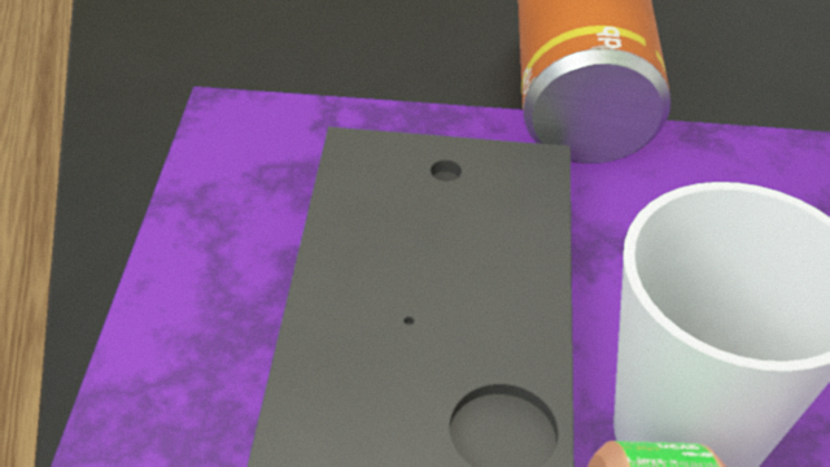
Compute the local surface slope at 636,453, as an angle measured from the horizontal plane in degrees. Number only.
36

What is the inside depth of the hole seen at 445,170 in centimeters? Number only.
0.7

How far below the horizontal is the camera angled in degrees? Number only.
46

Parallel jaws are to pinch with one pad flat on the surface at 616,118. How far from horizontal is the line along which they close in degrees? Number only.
0

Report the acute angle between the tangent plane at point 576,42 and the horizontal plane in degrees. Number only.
23

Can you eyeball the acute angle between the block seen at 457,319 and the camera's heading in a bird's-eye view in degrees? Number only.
4

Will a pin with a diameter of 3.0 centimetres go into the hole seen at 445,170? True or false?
false

